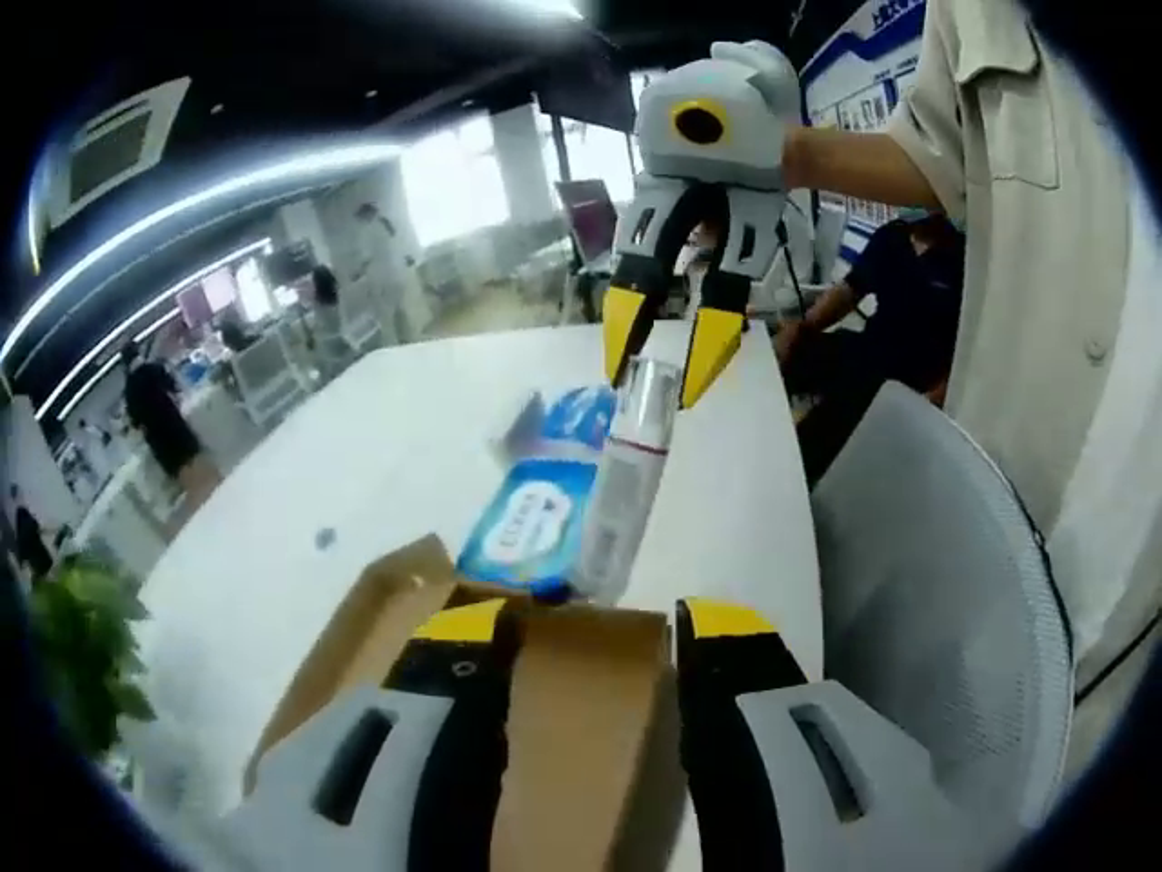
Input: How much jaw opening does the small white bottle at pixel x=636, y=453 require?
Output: ~2.7 centimetres
